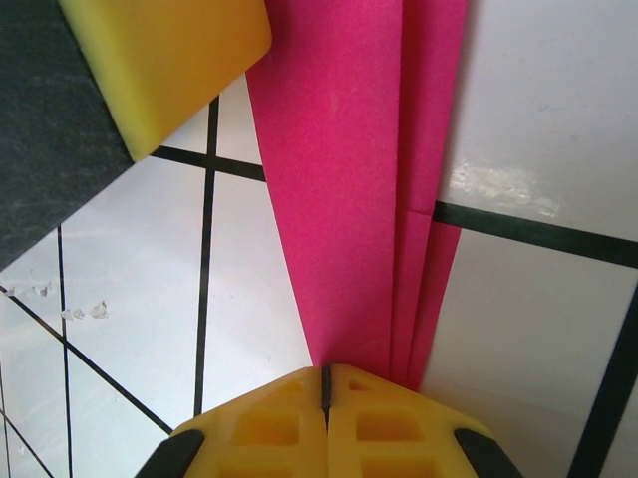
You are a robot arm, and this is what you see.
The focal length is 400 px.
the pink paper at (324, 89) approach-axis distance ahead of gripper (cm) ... 2
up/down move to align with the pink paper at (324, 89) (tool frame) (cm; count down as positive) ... -6
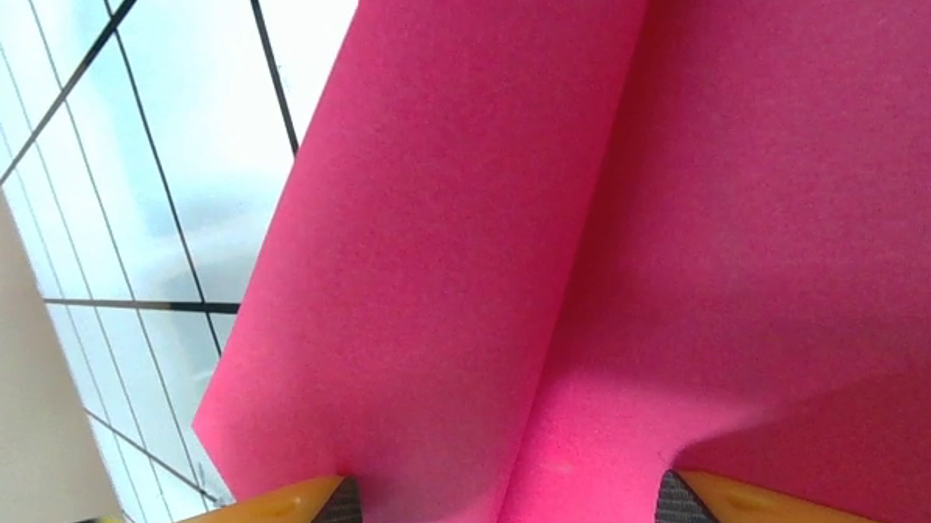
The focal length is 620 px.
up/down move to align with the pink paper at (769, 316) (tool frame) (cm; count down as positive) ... -4
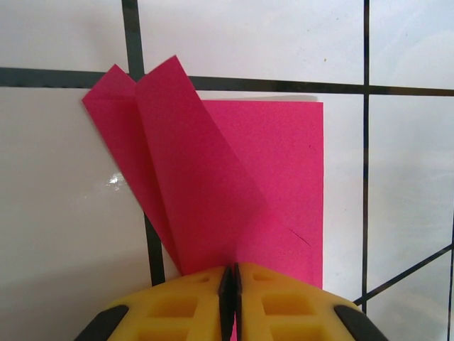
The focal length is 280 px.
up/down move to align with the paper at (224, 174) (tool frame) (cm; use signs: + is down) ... -3
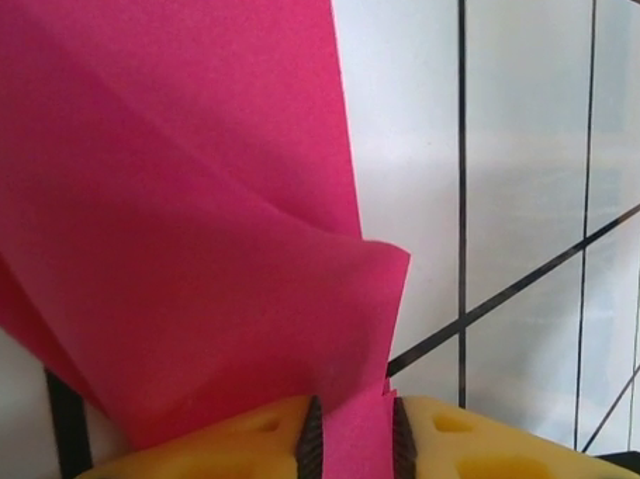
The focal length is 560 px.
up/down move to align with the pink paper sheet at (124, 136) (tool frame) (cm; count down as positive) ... -5
